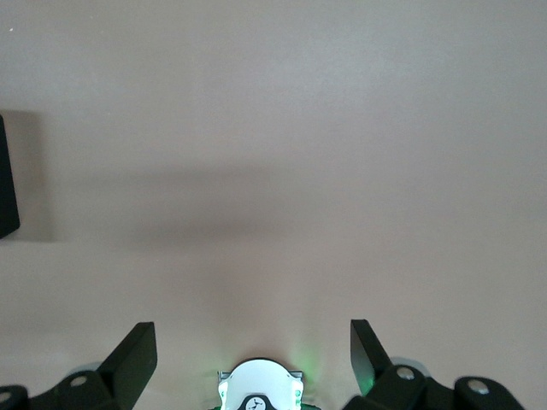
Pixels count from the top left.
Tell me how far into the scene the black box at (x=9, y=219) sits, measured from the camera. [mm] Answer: 616
